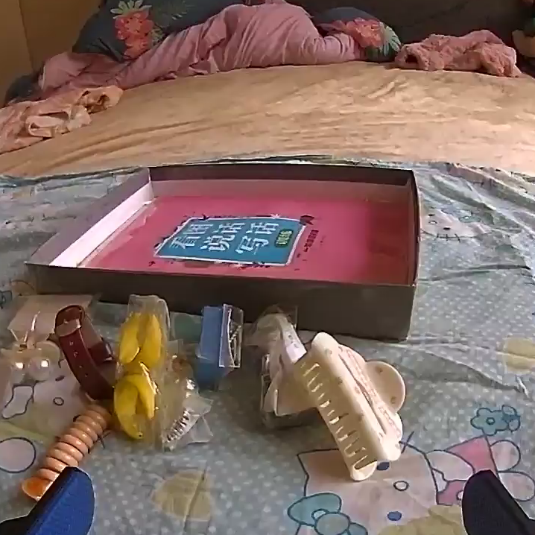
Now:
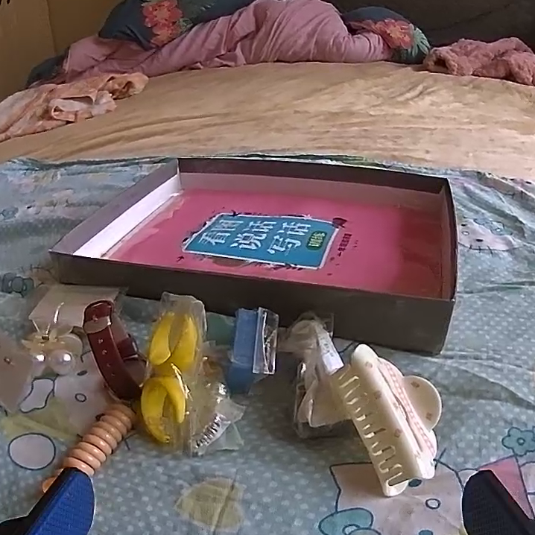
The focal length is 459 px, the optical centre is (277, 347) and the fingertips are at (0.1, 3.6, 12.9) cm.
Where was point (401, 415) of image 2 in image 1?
[363, 399]
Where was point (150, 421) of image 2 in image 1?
[124, 419]
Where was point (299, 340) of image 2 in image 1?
[265, 334]
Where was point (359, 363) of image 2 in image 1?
[319, 350]
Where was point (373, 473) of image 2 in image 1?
[340, 458]
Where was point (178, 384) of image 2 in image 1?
[146, 381]
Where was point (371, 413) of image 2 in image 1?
[334, 399]
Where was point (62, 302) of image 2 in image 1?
[39, 312]
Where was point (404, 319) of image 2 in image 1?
[370, 308]
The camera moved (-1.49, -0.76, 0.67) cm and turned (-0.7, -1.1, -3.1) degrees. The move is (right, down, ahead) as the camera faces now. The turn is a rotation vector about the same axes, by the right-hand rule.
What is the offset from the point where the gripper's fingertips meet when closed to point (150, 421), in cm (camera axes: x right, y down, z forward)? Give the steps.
In image 1: (124, 419)
Lens distortion: too large to triangulate
Depth ≈ 24.8 cm
Right of the camera ≈ -7.1 cm
Down from the camera ≈ 4.1 cm
Offset = (right, down, depth) - fingertips = (-7.1, 4.1, 24.8) - (0.1, 3.6, 12.9) = (-7.2, 0.5, 11.9) cm
Between the fingers? no
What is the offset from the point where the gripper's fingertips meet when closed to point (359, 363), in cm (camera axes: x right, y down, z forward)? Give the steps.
In image 1: (319, 350)
Lens distortion: small
Corrected for the turn = (319, 350) rotated by (0.7, 1.1, 3.1) degrees = (328, 347)
Shift in x = 328 - 359 = -31 px
Pixels from centre = 328 - 277 = 51 px
Depth = (focal length * move right - pixels from centre * move ahead) / shift = (459 * (-1.49) - 51 * 0.67) / (-31) = (-683.91 - 34.17) / (-31) = -718.08 / (-31) = 23.2 cm
Right of the camera = (x - centre x) * depth / focal length = (359 - 277) * 23.2 / 459 = 4.1 cm
Down from the camera = (y - centre y) * depth / focal length = (363 - 347) * 23.2 / 459 = 0.8 cm
Offset = (right, down, depth) - fingertips = (4.1, 0.8, 23.2) - (0.1, 3.6, 12.9) = (4.0, -2.8, 10.3) cm
Between the fingers? no
